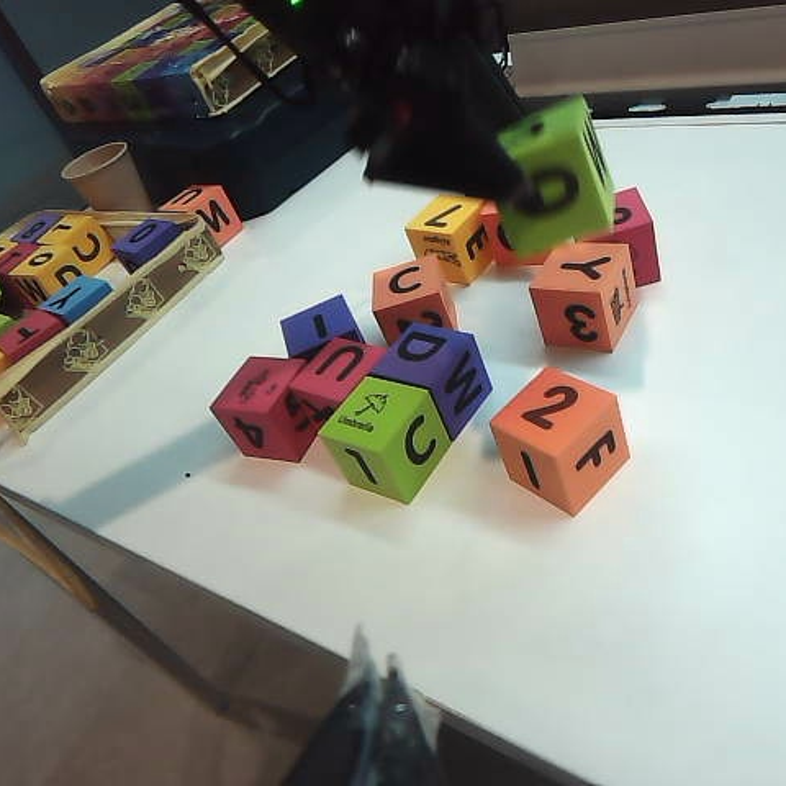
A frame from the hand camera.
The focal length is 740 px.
> How much more must the gripper move forward for its fingers to be level with the lime-green cube seen at (385, 438)?
28.4 cm.
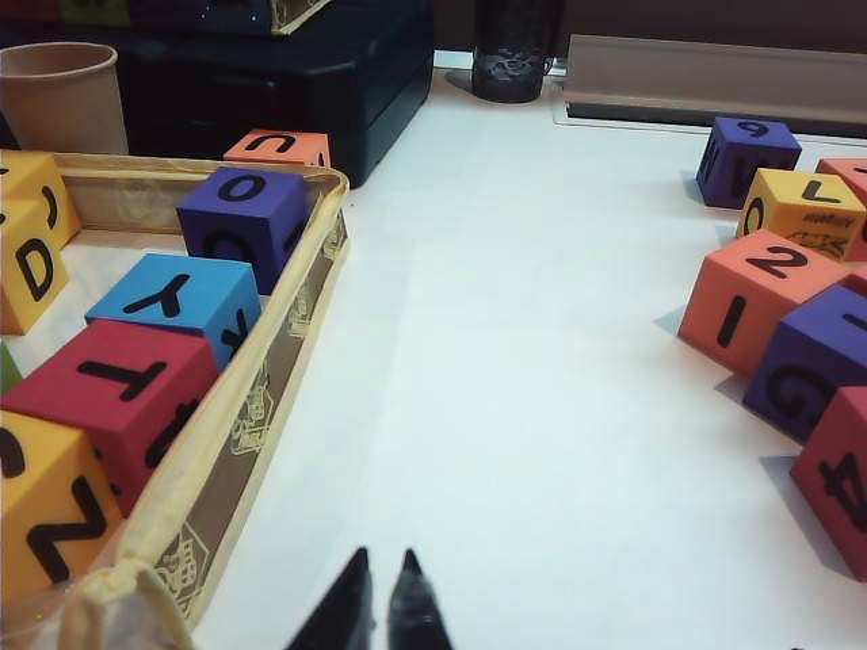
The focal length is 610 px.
> How much more must the gripper move forward for its fingers to be level with the yellow block seen at (61, 515)?
7.8 cm.
